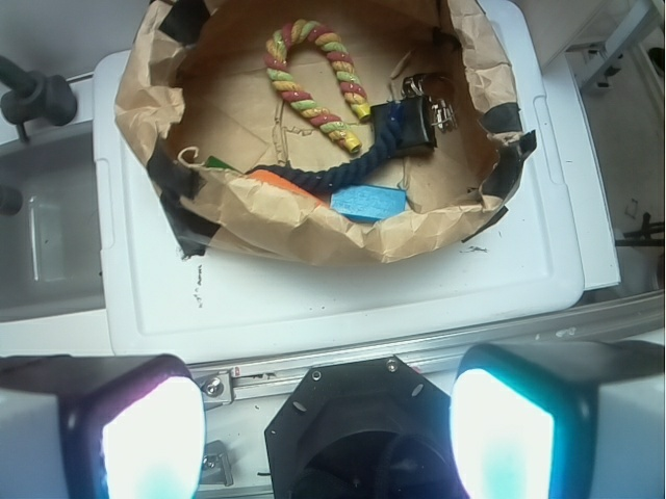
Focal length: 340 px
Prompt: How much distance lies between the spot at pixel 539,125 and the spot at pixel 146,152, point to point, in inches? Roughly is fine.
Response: 13 inches

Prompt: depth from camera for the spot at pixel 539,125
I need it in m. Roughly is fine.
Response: 0.30 meters

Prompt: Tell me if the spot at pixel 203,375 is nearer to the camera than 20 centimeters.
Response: no

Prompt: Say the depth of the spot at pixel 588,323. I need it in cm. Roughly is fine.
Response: 29 centimeters

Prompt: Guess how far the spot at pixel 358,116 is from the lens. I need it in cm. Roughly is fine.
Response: 30 centimeters

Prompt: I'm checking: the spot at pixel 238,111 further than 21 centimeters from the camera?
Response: yes

